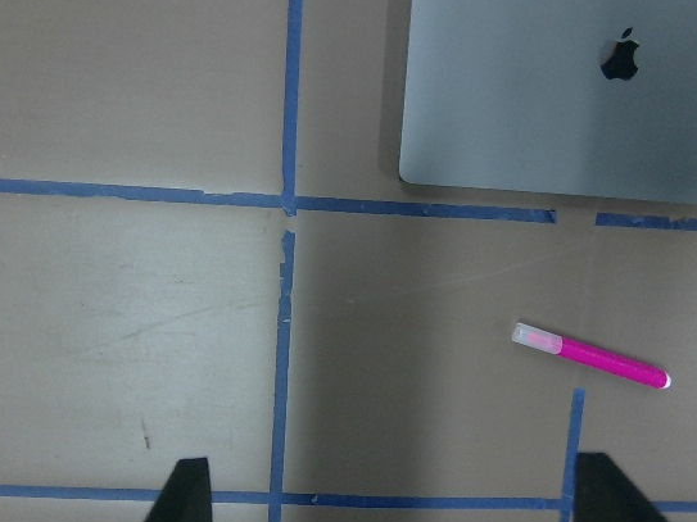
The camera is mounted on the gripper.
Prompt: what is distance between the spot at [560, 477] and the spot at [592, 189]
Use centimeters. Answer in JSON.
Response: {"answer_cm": 23.9}

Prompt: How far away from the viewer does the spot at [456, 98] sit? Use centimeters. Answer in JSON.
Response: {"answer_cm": 43.3}

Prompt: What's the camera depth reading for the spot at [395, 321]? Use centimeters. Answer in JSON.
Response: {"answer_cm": 46.6}

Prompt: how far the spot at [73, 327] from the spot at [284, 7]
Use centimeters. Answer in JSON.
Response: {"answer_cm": 28.5}

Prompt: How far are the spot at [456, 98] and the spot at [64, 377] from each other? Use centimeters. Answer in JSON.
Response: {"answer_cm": 36.3}

